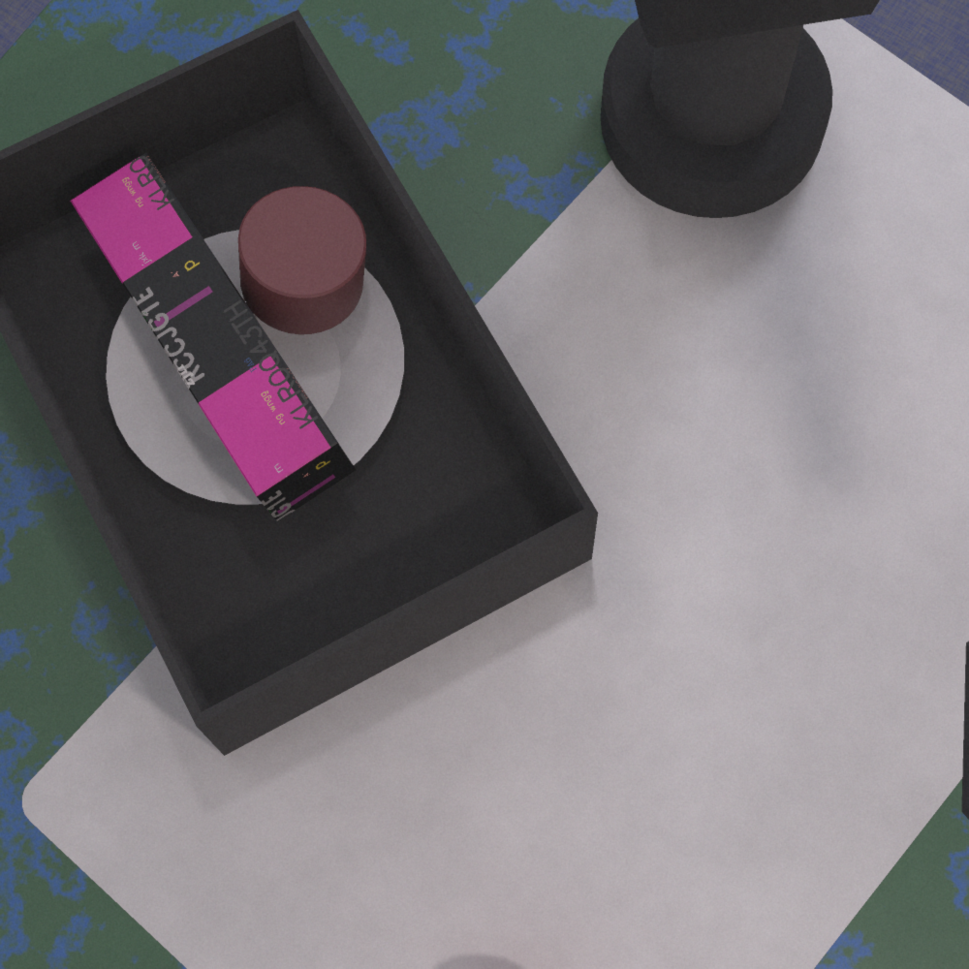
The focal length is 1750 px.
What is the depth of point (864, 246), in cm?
90.7
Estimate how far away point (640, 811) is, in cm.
81.7
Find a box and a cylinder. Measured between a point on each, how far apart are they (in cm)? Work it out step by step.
Box: at (212, 338), depth ~ 82.8 cm
Cylinder: at (301, 260), depth ~ 83.5 cm
Offset in the image plane ~ 5.6 cm
Depth offset = 83.5 - 82.8 = 0.7 cm
Distance = sqrt(offset in the image plane**2 + depth offset**2) = sqrt(5.6**2 + 0.7**2) = 5.6 cm
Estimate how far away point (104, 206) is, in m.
0.864
